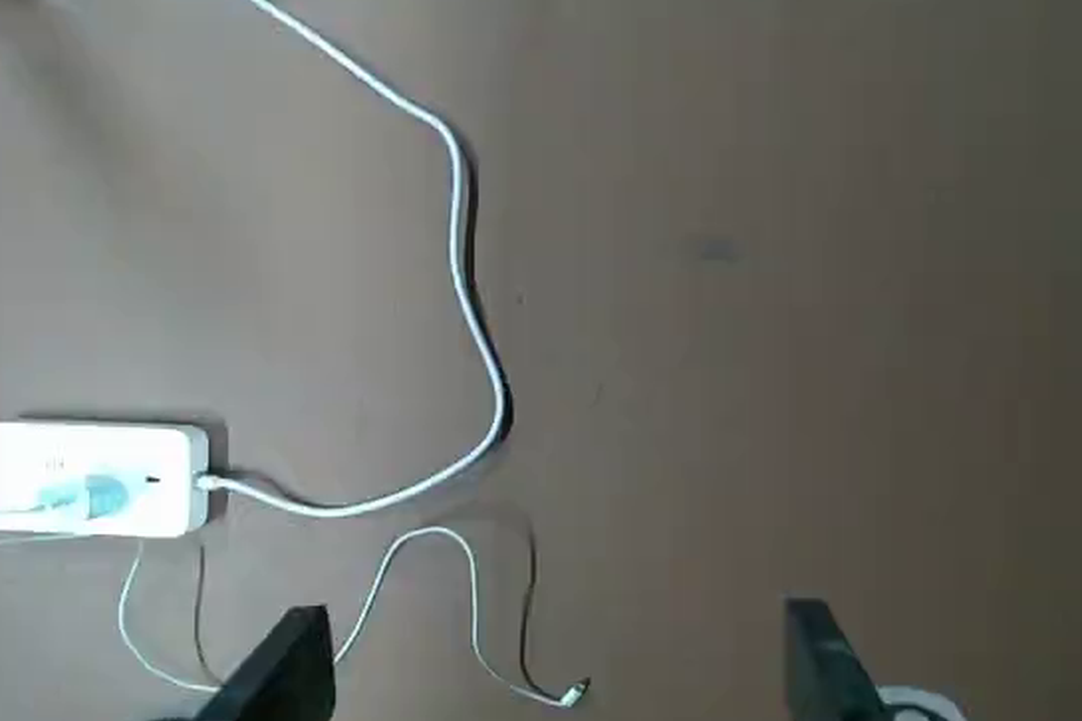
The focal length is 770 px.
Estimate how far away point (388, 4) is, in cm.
62.7
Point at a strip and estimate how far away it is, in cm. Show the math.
Pixel: (92, 477)
Edge pixels: (89, 536), (92, 421)
Size in the image = √((92 − 89)² + (536 − 421)²) = 115 px
Actual size ≈ 9.4 cm
Depth = focal length × actual size / size in the image = 770 × 9.4 / 115 = 62.9 cm
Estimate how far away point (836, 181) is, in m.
0.61
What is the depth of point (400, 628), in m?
0.63
